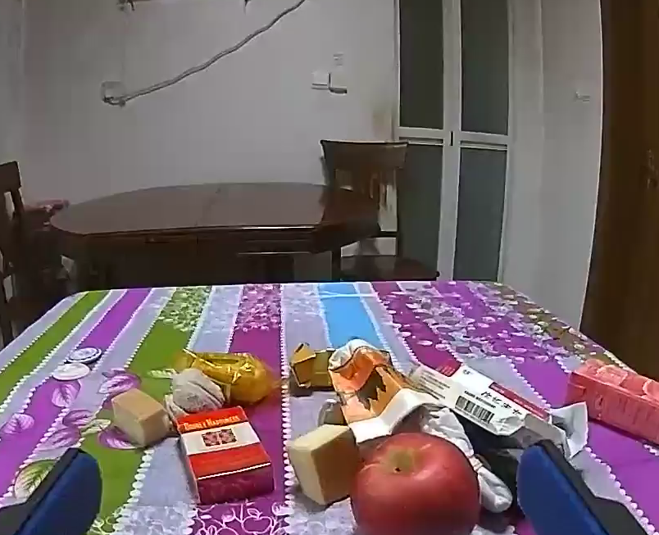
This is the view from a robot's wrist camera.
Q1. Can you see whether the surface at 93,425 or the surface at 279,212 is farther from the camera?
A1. The surface at 279,212 sits farther back.

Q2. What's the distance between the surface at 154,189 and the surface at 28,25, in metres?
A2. The distance is about 1.16 m.

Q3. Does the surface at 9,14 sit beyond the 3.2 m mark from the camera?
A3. no

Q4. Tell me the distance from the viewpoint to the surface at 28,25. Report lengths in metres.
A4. The surface at 28,25 sits about 2.01 m away.

